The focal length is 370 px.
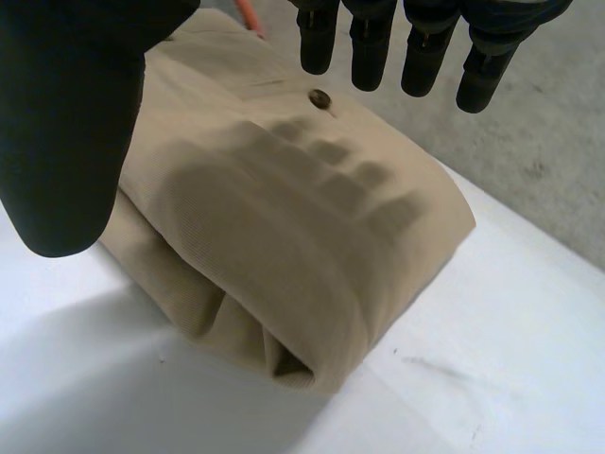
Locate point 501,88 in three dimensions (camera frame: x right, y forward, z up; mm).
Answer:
(319, 583, 214)

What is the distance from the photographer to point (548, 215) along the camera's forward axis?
583mm

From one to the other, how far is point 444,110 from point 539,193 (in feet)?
0.667

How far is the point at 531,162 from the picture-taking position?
582 mm

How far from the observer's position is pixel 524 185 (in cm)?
59.4

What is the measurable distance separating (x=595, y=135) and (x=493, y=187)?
0.490ft

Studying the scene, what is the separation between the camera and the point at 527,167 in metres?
0.587

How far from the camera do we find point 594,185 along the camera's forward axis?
1.784 ft

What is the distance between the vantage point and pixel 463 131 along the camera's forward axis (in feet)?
2.059

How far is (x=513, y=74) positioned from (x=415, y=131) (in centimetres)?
17.2

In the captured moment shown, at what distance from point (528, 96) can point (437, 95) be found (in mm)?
138

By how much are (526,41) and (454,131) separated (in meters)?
0.161

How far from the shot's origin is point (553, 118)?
0.554 m

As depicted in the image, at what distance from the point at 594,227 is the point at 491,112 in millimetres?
233

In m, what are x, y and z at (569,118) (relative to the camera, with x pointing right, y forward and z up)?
(0.399, 0.543, 0.155)

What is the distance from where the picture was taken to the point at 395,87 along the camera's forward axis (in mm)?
673

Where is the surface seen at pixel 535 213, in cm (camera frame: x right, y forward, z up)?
(37.9, 59.2, 1.7)

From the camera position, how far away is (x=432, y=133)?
0.658m
